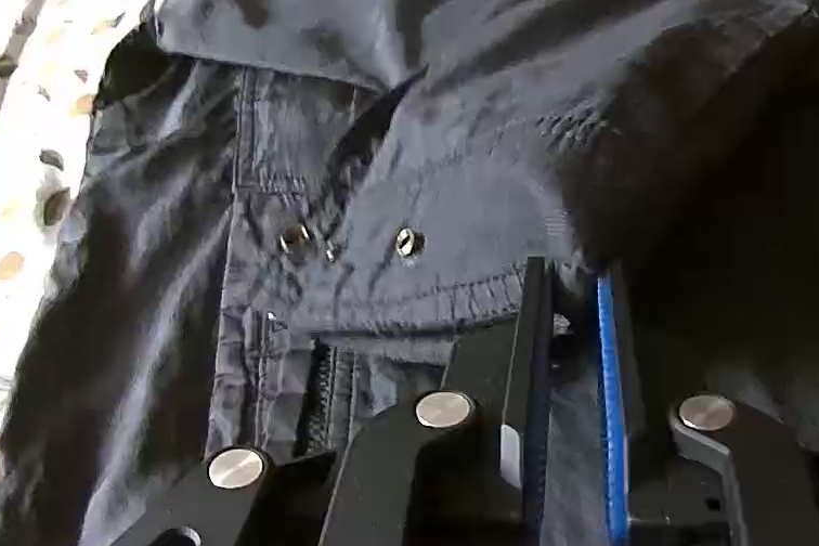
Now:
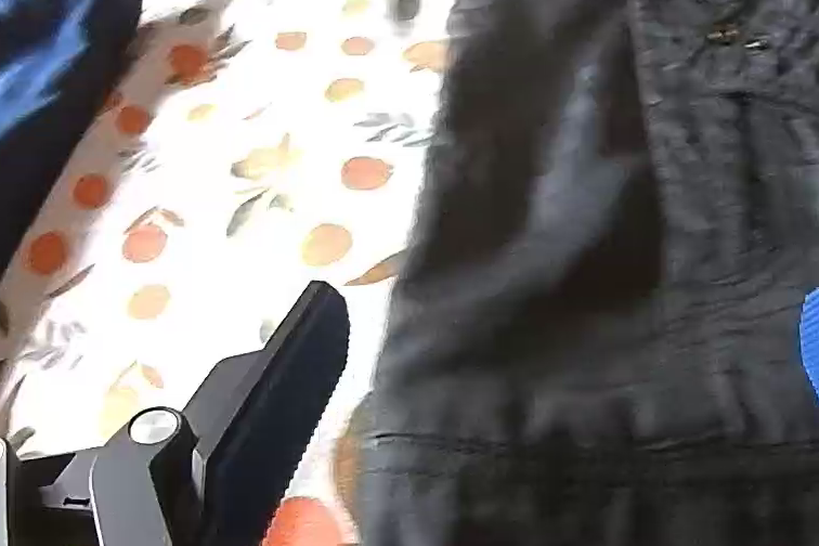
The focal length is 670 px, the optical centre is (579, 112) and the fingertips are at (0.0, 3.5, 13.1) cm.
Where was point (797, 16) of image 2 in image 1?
[377, 187]
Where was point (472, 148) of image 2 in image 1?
[23, 473]
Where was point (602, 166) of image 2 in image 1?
[139, 489]
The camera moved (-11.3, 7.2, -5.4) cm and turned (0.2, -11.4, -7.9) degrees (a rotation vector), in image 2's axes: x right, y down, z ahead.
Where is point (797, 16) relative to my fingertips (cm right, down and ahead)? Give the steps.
Same point in image 1: (377, 187)
Lens distortion: small
Without the rotation = (377, 187) rotated by (-0.2, 11.4, 7.9) degrees = (507, 168)
Parallax in x = 507 - 797 = -290 px
Pixels from centre = 507 - 579 = -72 px
Depth = (focal length · move right - pixels from centre · move ahead) / parallax = (670 · (-11.3) - (-72) · (-5.4)) / (-290) = (-7571 - 388.8) / (-290) = -7959.8 / (-290) = 27.4 cm
Right of the camera ≈ 9.4 cm
Down from the camera ≈ -4.1 cm
Offset = (right, down, depth) - fingertips = (9.4, -4.1, 27.4) - (0.0, 3.5, 13.1) = (9.4, -7.6, 14.3) cm
Is that point where the fingertips would close? no
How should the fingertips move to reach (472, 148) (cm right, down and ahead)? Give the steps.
Same point in image 1: (23, 473)
Lens distortion: too large to triangulate
Depth ≈ 20.0 cm
Right of the camera = (x - centre x) · depth / focal length = (472 - 579) · 20.0 / 670 = -3.2 cm
Down from the camera = (y - centre y) · depth / focal length = (148 - 112) · 20.0 / 670 = 1.1 cm
Offset = (right, down, depth) - fingertips = (-3.2, 1.1, 20.0) - (0.0, 3.5, 13.1) = (-3.2, -2.4, 6.9) cm
Is that point where the fingertips would close? no
